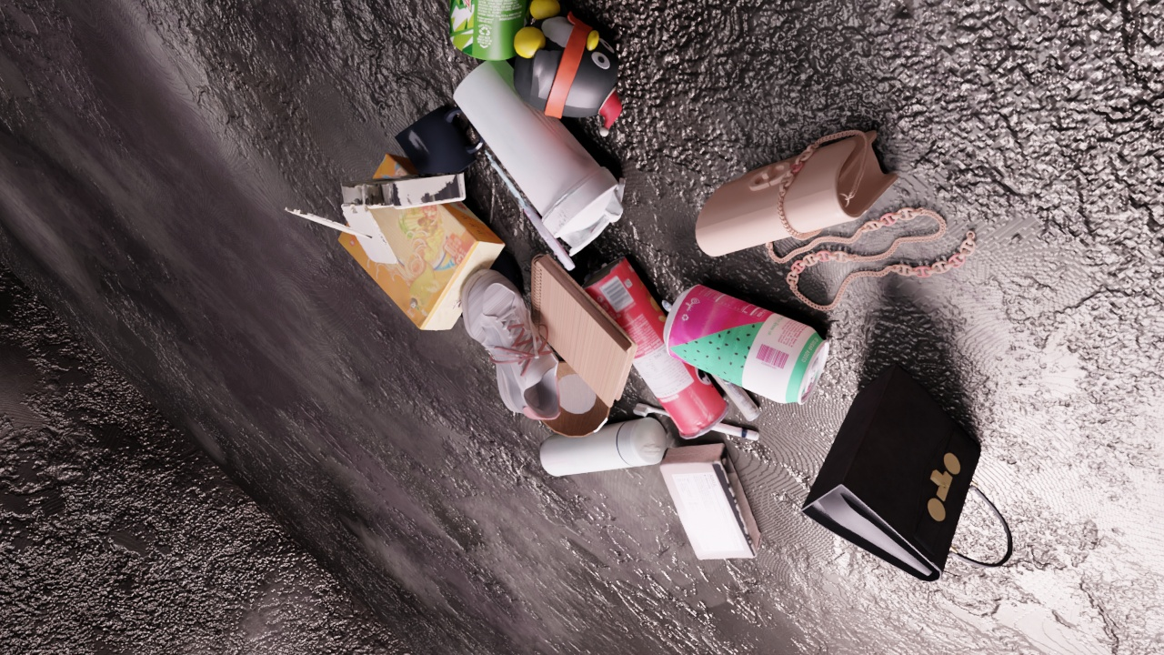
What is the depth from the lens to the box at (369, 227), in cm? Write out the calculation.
Edges: (285, 210), (465, 195)
Actual size parallel to the image plane ~ 20.6 cm
Apparent size = sqrt((465 - 285)**2 + (210 - 195)**2) = 181 px
Focal length ~ 830 px
Distance = focal length * actual size / apparent size = 830 * 20.6 / 181 = 94.5 cm
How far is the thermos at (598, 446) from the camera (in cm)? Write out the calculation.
Edges: (539, 456), (671, 439)
Actual size parallel to the image plane ~ 19.7 cm
Apparent size = sqrt((671 - 539)**2 + (456 - 439)**2) = 133 px
Distance = focal length * actual size / apparent size = 830 * 19.7 / 133 = 122.9 cm
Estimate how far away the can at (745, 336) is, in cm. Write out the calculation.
Edges: (668, 311), (820, 376)
Actual size parallel to the image plane ~ 18.2 cm
Apparent size = sqrt((820 - 668)**2 + (376 - 311)**2) = 165 px
Distance = focal length * actual size / apparent size = 830 * 18.2 / 165 = 91.6 cm
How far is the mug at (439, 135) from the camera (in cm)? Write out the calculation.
Edges: (403, 151), (461, 111)
Actual size parallel to the image plane ~ 8.7 cm
Apparent size = sqrt((461 - 403)**2 + (151 - 111)**2) = 70 px
Distance = focal length * actual size / apparent size = 830 * 8.7 / 70 = 103.2 cm
